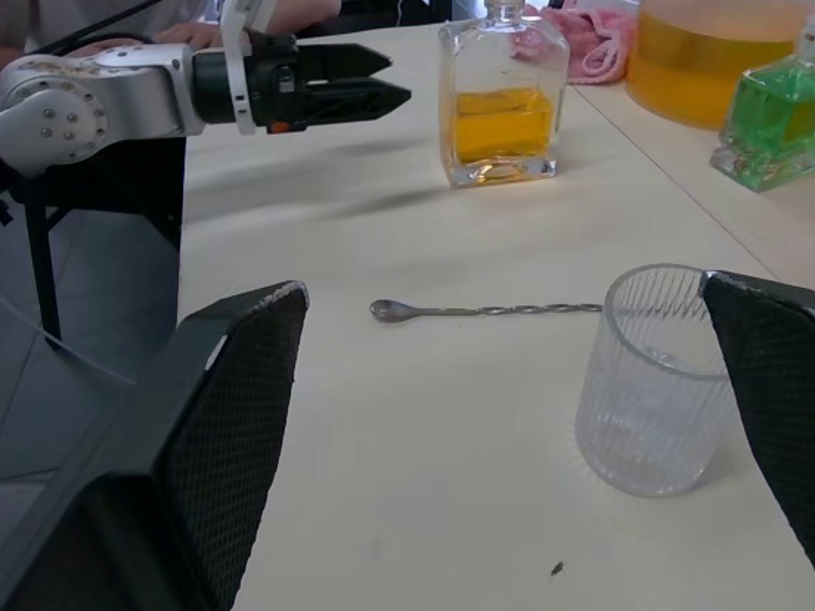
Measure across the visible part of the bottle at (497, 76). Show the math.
Physical span ≈ 9.3 cm
Edges: (441, 77), (566, 76)
Span in pixels = sqrt((566 - 441)^2 + (77 - 76)^2) = 125 px
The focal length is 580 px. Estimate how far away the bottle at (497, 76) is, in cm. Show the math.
Depth = focal length * physical span / span in pixels = 580 * 9.3 / 125 = 43.2 cm
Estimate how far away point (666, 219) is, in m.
0.451
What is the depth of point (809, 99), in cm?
44.1
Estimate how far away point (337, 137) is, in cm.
53.1
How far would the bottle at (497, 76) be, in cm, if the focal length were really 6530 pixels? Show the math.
Depth = focal length * physical span / span in pixels = 6530 * 9.3 / 125 = 485.8 cm
